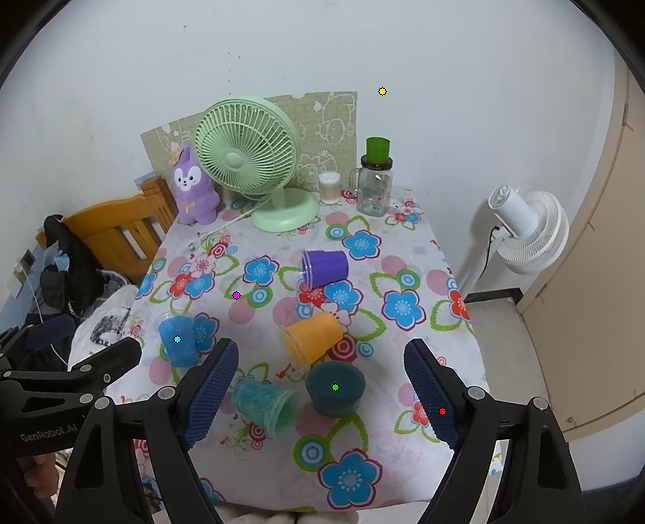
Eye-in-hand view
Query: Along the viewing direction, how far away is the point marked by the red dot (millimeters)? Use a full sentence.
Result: The point marked by the red dot appears at a camera distance of 73 mm.
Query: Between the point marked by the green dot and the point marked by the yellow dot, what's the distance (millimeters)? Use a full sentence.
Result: The vector from the point marked by the green dot to the point marked by the yellow dot has a length of 624 mm.
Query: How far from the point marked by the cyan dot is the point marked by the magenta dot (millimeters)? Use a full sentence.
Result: Between the point marked by the magenta dot and the point marked by the cyan dot, the distance is 150 mm.
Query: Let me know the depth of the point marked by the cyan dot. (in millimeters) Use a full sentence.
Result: The z-distance from the camera to the point marked by the cyan dot is 351 mm.
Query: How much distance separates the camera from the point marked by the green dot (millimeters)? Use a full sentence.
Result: The camera sees the point marked by the green dot at a depth of 244 mm.
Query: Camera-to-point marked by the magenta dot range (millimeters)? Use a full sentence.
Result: The distance from the camera to the point marked by the magenta dot comes out to 466 mm.
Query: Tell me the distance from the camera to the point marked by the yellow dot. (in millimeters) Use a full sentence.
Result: Seen from the camera, the point marked by the yellow dot lies at a depth of 469 mm.
